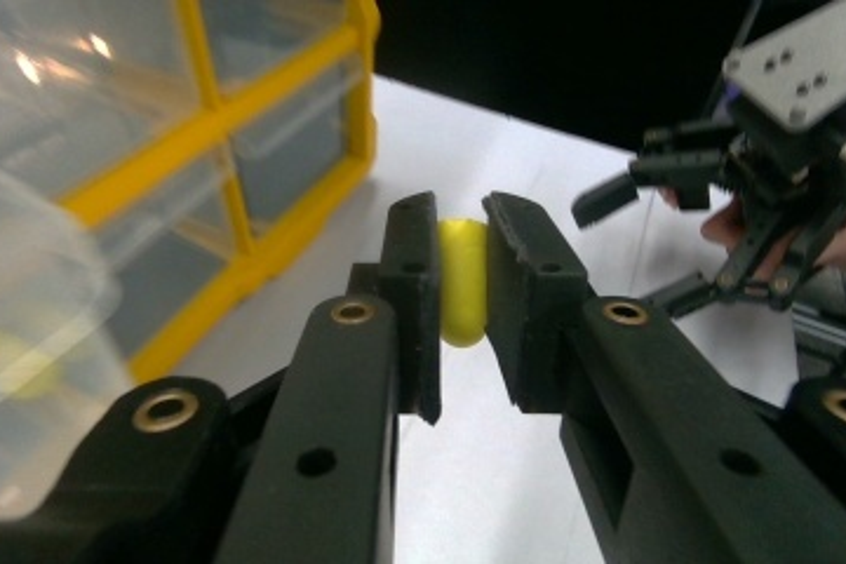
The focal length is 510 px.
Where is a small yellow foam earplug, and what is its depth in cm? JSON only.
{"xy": [461, 231], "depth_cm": 9.9}
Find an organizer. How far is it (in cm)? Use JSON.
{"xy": [175, 111], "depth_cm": 22.0}
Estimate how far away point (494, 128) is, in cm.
47.3
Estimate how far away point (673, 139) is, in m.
0.303
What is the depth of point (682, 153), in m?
0.298
